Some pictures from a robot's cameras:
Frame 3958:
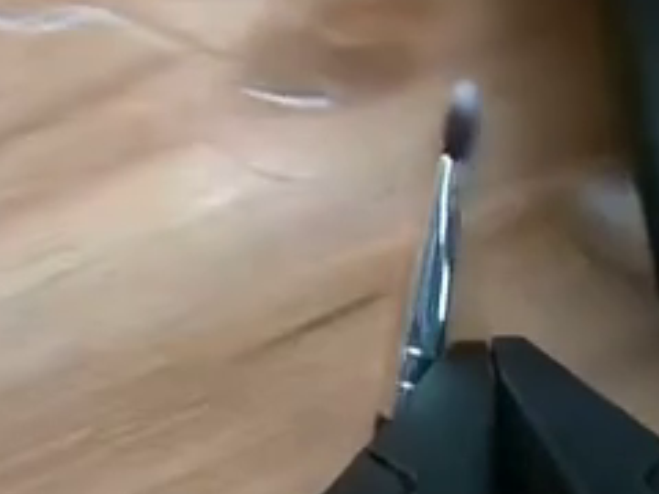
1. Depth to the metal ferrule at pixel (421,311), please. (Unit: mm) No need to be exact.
Relative to the camera, the metal ferrule at pixel (421,311) sits at a depth of 96 mm.
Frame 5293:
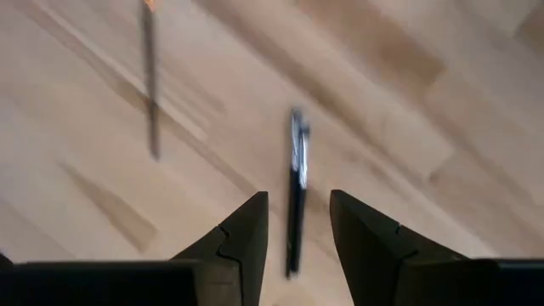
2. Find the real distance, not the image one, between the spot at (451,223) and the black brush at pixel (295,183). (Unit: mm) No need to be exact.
The estimated distance from the black brush at pixel (295,183) to the spot at (451,223) is 134 mm.
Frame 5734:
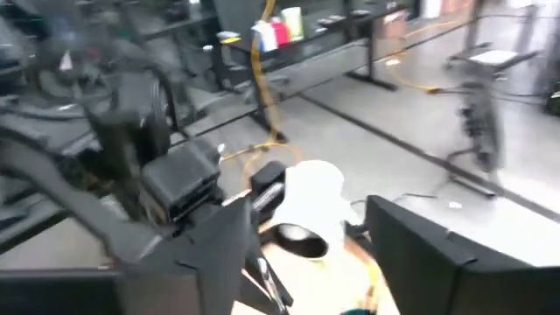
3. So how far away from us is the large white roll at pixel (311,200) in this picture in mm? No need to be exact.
From where the picture was taken, the large white roll at pixel (311,200) is about 478 mm away.
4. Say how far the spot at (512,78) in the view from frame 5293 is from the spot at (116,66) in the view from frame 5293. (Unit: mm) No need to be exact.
The 3D distance between the spot at (512,78) in the view from frame 5293 and the spot at (116,66) in the view from frame 5293 comes to 324 mm.
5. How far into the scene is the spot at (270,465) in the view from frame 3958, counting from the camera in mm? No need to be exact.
In camera coordinates, the spot at (270,465) in the view from frame 3958 has a depth of 95 mm.
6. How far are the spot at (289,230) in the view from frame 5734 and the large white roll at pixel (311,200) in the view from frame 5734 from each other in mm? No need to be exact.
Between the spot at (289,230) in the view from frame 5734 and the large white roll at pixel (311,200) in the view from frame 5734, the distance is 69 mm.
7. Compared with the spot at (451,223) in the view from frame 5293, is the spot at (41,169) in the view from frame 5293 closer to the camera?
No
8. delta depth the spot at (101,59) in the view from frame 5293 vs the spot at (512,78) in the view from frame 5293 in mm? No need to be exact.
The range offset of the spot at (101,59) in the view from frame 5293 beyond the spot at (512,78) in the view from frame 5293 is 33 mm.
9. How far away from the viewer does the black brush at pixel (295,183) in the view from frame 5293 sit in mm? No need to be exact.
The distance from the camera to the black brush at pixel (295,183) in the view from frame 5293 is 236 mm.
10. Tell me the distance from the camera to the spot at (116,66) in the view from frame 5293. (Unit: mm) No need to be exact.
The estimated depth of the spot at (116,66) in the view from frame 5293 from the camera is 241 mm.
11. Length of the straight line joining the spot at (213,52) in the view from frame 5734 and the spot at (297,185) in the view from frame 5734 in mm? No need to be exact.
The actual distance between the spot at (213,52) in the view from frame 5734 and the spot at (297,185) in the view from frame 5734 is close to 3140 mm.
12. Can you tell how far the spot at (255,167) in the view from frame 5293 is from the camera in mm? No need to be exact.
The spot at (255,167) in the view from frame 5293 is at a depth of 239 mm.
